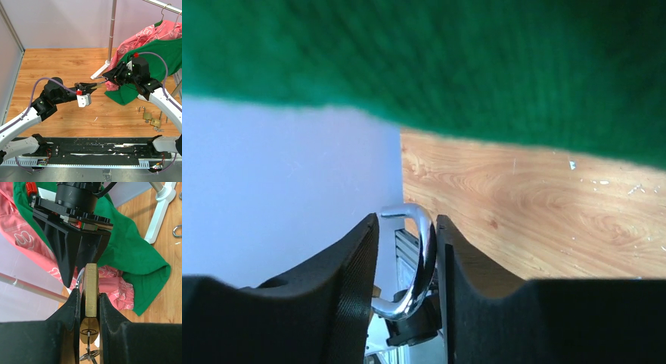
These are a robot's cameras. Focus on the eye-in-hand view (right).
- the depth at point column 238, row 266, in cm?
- Looks like 71.2 centimeters.
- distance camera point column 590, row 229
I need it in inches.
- 14.1 inches.
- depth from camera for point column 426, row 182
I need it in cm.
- Its depth is about 69.0 centimeters.
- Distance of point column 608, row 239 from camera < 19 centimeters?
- nope
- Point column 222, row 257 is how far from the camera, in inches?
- It's roughly 27.4 inches from the lens.
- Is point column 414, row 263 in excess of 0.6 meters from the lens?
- yep
